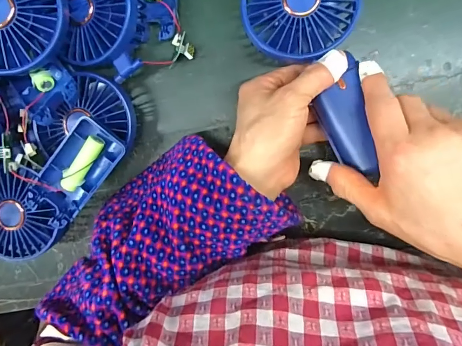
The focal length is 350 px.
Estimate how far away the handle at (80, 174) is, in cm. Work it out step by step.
Endpoints: (99, 125), (47, 191)
Real span ~ 7.0 cm
Apparent span = sqrt((99 - 47)**2 + (191 - 125)**2) = 84 px
Distance from the camera = focal length * real span / apparent span = 350 * 7.0 / 84 = 29.2 cm
